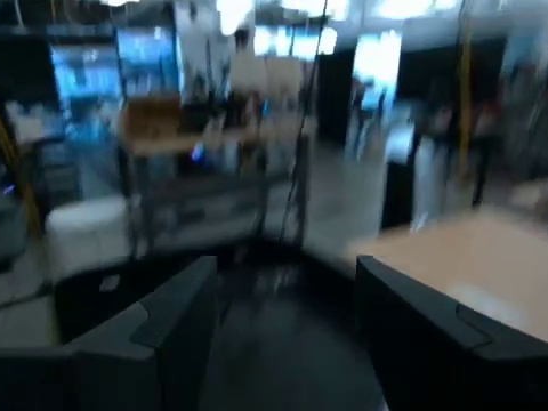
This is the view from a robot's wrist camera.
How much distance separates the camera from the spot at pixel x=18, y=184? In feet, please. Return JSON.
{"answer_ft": 3.5}

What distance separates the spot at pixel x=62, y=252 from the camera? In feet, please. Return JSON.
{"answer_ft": 6.5}

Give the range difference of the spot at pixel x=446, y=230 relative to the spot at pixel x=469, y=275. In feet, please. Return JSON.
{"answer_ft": 1.0}

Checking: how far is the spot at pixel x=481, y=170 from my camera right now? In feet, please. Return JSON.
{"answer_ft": 7.9}

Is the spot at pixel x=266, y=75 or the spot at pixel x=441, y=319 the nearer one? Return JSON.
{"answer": "spot at pixel x=441, y=319"}

